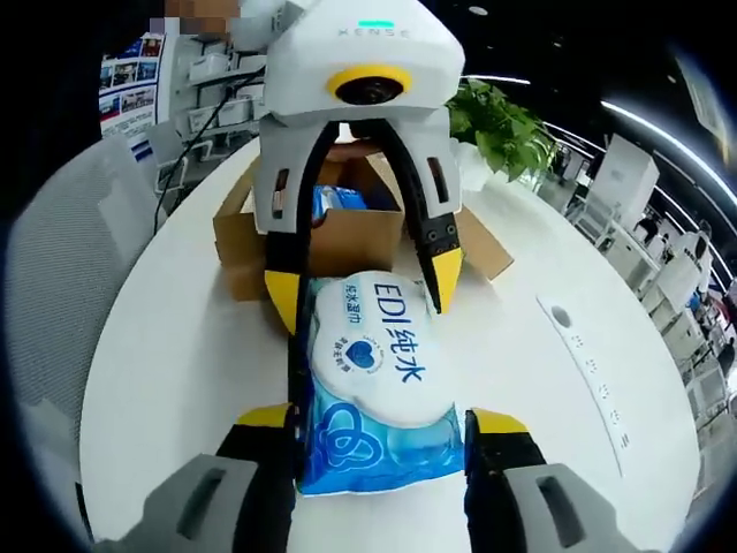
estimated 3D distance, the wipes at pixel (374,386) to the brown cardboard box at pixel (334,236) (cm):
12.3
farther from lens, the brown cardboard box at pixel (334,236) or the wipes at pixel (374,386):
brown cardboard box
the potted green plant at pixel (501,127) camera range (cm):
40.6
which nearer the point at (515,288) vs the point at (449,184):
point at (449,184)
distance from the point at (451,350) to the potted green plant at pixel (501,127) (cm):
52.2
the point at (380,424) compared to the point at (451,350), nearer:
point at (380,424)
closer: the point at (257,293) or the point at (434,475):
point at (434,475)
straight-line distance the point at (434,475) to the point at (380,424) (cm):
5.2
